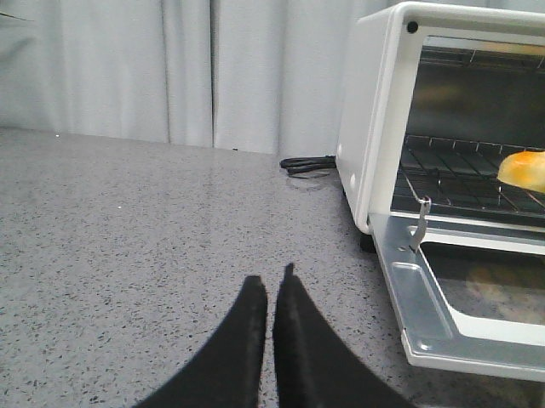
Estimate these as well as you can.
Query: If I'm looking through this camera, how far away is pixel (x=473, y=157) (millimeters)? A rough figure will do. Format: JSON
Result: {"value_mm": 535}
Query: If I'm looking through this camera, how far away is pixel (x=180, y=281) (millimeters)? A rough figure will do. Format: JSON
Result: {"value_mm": 302}
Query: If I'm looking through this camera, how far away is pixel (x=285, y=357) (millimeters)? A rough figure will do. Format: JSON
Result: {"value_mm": 86}
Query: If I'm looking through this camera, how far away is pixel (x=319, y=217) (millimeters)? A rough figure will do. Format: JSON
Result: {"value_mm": 438}
